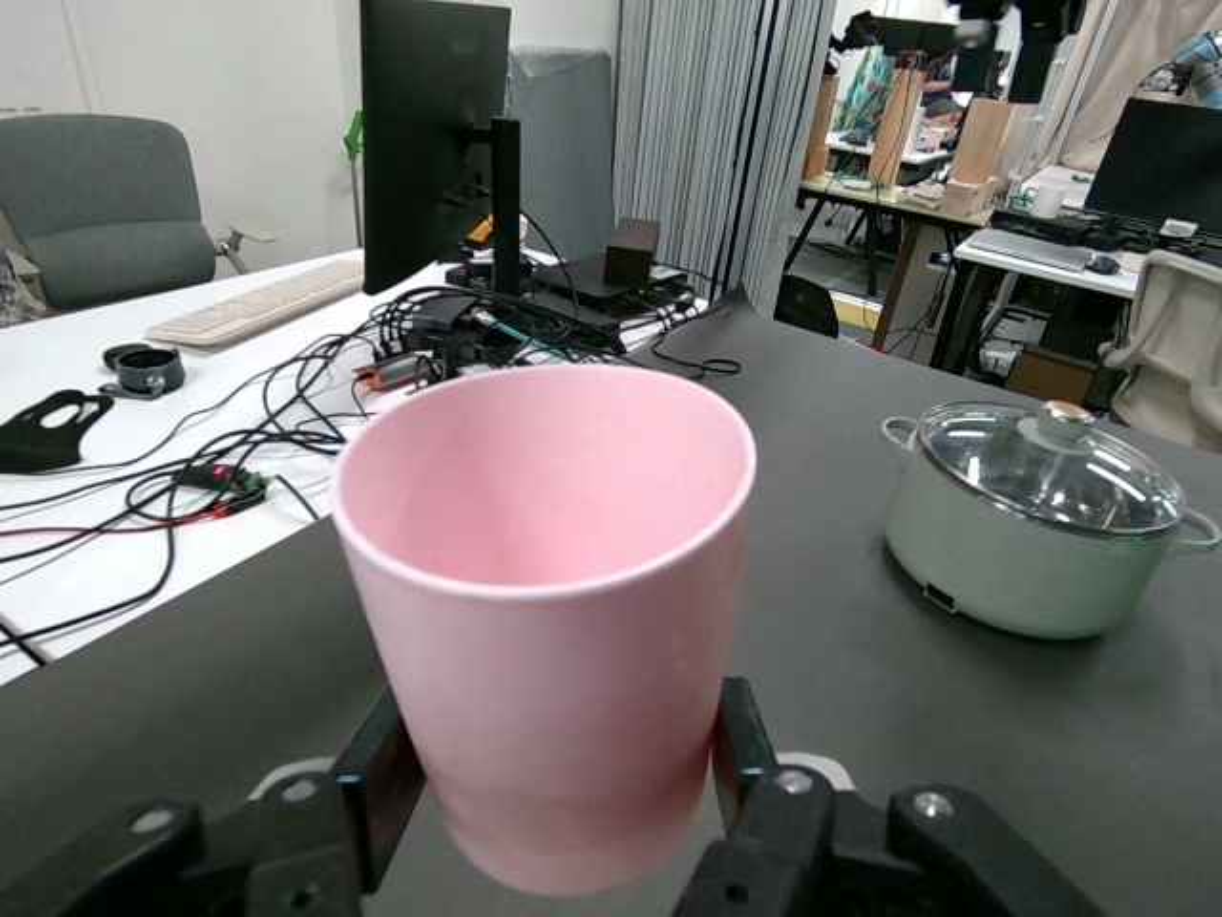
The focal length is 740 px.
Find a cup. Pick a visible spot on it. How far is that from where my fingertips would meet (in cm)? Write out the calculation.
Where the fingertips would meet: at (570, 746), depth ≈ 16.4 cm
Cup: at (550, 612), depth ≈ 9.3 cm
Forward = object depth - fingertip depth = 9.3 - 16.4 = -7.1 cm
Right of the fingertips ≈ 0.2 cm
Down from the fingertips ≈ -4.4 cm
Distance = sqrt(forward^2 + right^2 + down^2) = sqrt((-7.1)^2 + 0.2^2 + (-4.4)^2) = 8.4 cm
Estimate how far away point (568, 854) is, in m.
0.12
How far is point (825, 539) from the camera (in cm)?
79.3
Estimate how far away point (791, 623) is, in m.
0.68
